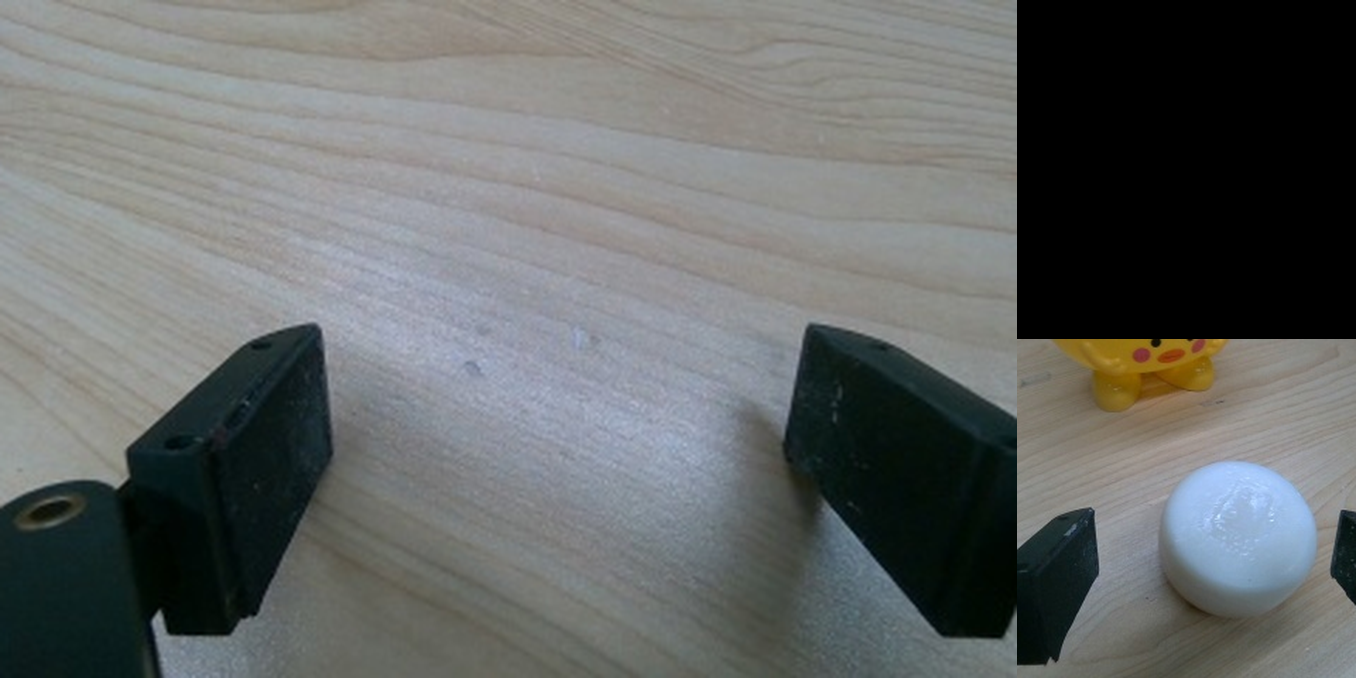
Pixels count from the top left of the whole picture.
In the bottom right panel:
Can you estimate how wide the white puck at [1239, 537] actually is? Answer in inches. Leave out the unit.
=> 2.5
